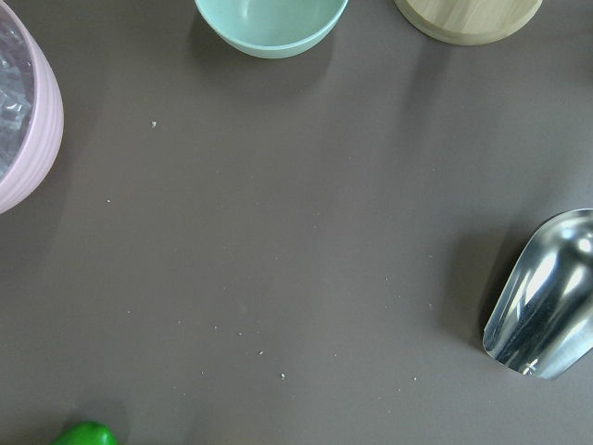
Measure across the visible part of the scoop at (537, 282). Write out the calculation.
Real size ≈ 12.0 cm
Edges: (537, 229), (537, 376)
Size in pixels = 376 − 229 = 147 px
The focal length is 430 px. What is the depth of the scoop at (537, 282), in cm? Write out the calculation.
Depth = focal length × real size / size in pixels = 430 × 12.0 / 147 = 35.1 cm
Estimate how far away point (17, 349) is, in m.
0.380
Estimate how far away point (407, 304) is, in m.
0.373
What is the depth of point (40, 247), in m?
0.389
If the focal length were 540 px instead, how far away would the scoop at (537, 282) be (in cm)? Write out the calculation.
Depth = focal length × real size / size in pixels = 540 × 12.0 / 147 = 44.1 cm
